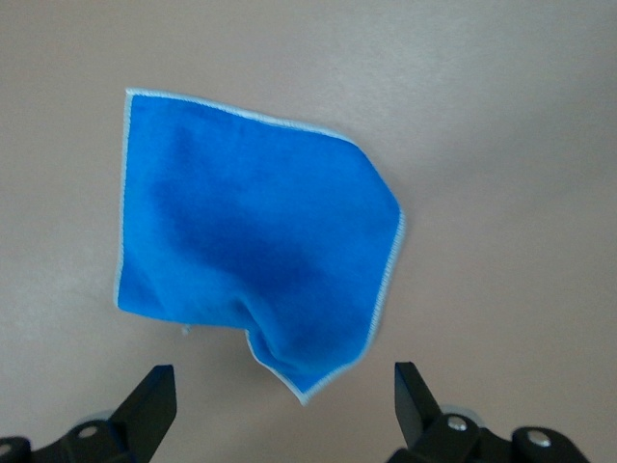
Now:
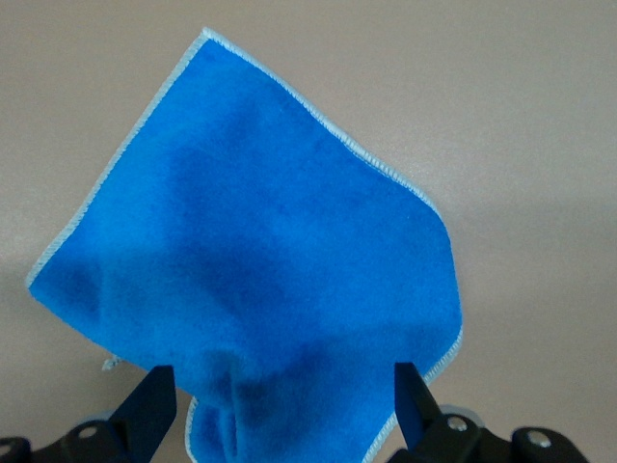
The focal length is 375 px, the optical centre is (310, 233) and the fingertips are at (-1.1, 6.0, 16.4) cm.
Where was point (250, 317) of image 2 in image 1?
[246, 269]
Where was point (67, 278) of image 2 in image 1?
[134, 291]
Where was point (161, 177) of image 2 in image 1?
[150, 210]
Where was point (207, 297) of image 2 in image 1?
[211, 270]
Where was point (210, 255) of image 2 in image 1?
[203, 242]
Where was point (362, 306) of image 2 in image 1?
[325, 227]
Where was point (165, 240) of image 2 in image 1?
[171, 247]
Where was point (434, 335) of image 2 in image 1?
[382, 226]
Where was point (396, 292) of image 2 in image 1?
[343, 208]
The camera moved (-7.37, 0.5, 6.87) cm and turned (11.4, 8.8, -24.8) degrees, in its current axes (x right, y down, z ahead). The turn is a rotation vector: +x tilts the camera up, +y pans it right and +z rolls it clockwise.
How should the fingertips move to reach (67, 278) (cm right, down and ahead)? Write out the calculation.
In image 1: (134, 291)
Lens distortion: small
With the camera's turn undone = (134, 291) rotated by (-11.4, -8.8, 24.8) degrees = (25, 273)
Disparity in x = 25 − 67 = -42 px
Pixels from centre = 25 − 310 = -285 px
Depth = (focal length × move right − pixels from centre × move ahead) / disparity = (375 × (-7.37) − (-285) × 6.87) / (-42) = (-2763.75 − (-1957.95)) / (-42) = -805.8 / (-42) = 19.2 cm
Right of the camera ≈ -12.6 cm
Down from the camera ≈ 2.3 cm
Offset = (right, down, depth) − fingertips = (-12.6, 2.3, 19.2) − (-1.1, 6.0, 16.4) = (-11.5, -3.7, 2.8) cm
Between the fingers? no
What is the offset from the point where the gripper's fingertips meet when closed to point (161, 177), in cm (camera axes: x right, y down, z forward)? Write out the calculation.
In image 1: (150, 210)
Lens distortion: small
With the camera's turn undone = (150, 210) rotated by (-11.4, -8.8, 24.8) degrees = (91, 201)
Disparity in x = 91 − 161 = -70 px
Pixels from centre = 91 − 310 = -219 px
Depth = (focal length × move right − pixels from centre × move ahead) / disparity = (375 × (-7.37) − (-219) × 6.87) / (-70) = (-2763.75 − (-1504.53)) / (-70) = -1259.22 / (-70) = 18.0 cm
Right of the camera = (x − centre x) × depth / focal length = (161 − 310) × 18.0 / 375 = -7.2 cm
Down from the camera = (y − centre y) × depth / focal length = (177 − 233) × 18.0 / 375 = -2.7 cm
Offset = (right, down, depth) − fingertips = (-7.2, -2.7, 18.0) − (-1.1, 6.0, 16.4) = (-6.1, -8.7, 1.6) cm
Between the fingers? no
